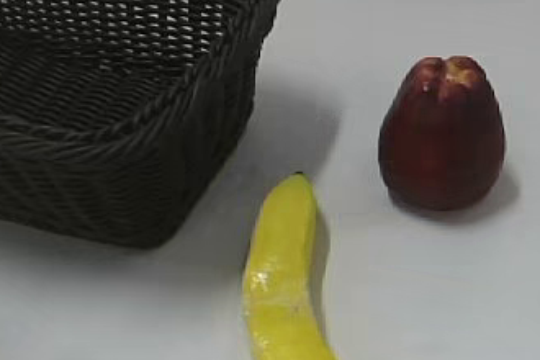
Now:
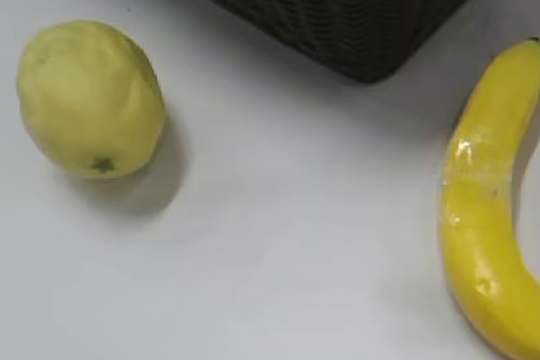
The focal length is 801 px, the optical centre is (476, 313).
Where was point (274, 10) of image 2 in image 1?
[40, 204]
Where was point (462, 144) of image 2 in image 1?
[256, 277]
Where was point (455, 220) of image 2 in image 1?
[265, 342]
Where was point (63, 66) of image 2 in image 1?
out of view
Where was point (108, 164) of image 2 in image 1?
out of view
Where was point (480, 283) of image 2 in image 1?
out of view
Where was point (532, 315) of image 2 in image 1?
out of view
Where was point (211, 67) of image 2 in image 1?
out of view
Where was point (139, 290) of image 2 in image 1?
out of view
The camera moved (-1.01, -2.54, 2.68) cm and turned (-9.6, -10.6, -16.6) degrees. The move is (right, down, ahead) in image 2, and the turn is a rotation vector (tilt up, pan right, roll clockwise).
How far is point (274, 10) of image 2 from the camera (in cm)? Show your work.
Match in image 1: (40, 204)
Lens distortion: small
Without the rotation = (40, 204) rotated by (9.6, 10.6, 16.6) degrees = (264, -20)
Shift in y = -20 − 10 = -30 px
Pixels from centre = -20 − 313 = -333 px
Depth = (focal length × move down − pixels from centre × move ahead) / shift = (801 × (-2.54) − (-333) × 2.68) / (-30) = (-2034.54 − (-892.44)) / (-30) = -1142.1 / (-30) = 38.1 cm
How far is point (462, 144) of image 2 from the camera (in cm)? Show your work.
Match in image 1: (256, 277)
Lens distortion: small
Without the rotation = (256, 277) rotated by (9.6, 10.6, 16.6) degrees = (442, 104)
Shift in y = 104 − 144 = -40 px
Pixels from centre = 104 − 313 = -209 px
Depth = (focal length × move down − pixels from centre × move ahead) / shift = (801 × (-2.54) − (-209) × 2.68) / (-40) = (-2034.54 − (-560.12)) / (-40) = -1474.42 / (-40) = 36.9 cm
